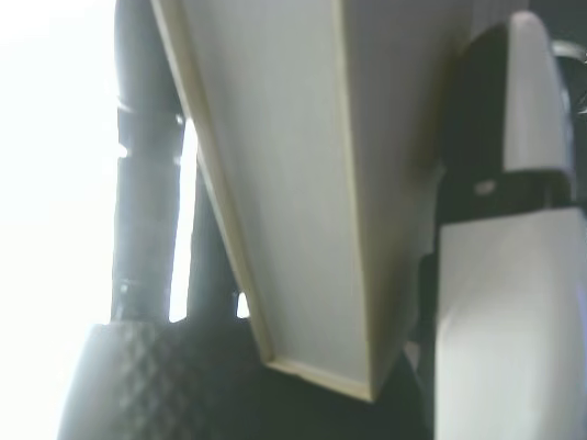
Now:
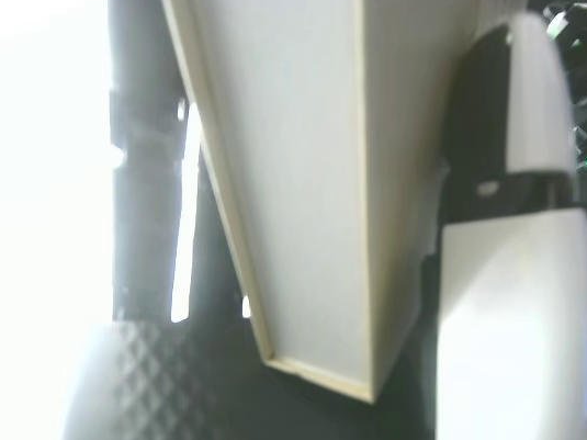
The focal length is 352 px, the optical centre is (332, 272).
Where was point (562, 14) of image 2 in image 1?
hidden
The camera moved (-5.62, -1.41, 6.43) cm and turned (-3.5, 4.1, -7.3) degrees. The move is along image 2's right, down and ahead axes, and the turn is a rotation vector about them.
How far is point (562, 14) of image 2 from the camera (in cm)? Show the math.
In image 1: hidden, so can't triangulate
Estimated depth ≈ 23.8 cm
